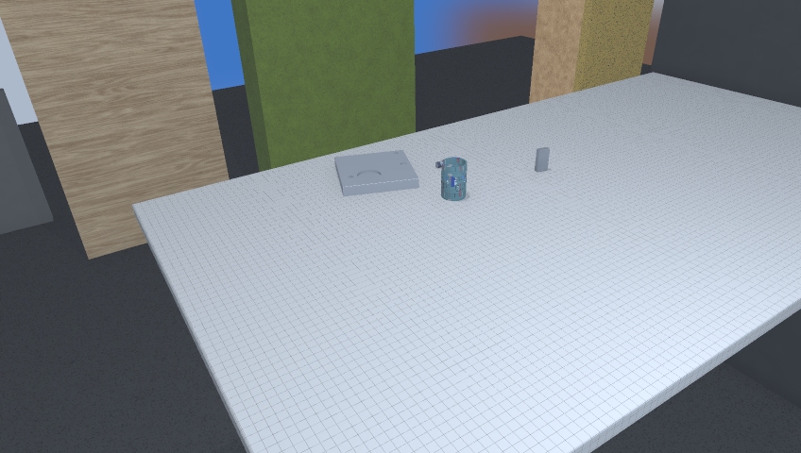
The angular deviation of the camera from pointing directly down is 60 degrees.
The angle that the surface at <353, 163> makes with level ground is 0 degrees.
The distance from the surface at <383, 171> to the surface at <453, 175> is 18.4 cm.
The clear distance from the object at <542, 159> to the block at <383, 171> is 27.3 cm.
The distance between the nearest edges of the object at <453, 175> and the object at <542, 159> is 19.6 cm.
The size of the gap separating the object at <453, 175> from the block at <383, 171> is 5.5 cm.
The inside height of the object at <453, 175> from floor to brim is 6.8 cm.
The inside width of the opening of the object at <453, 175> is 4.6 cm.
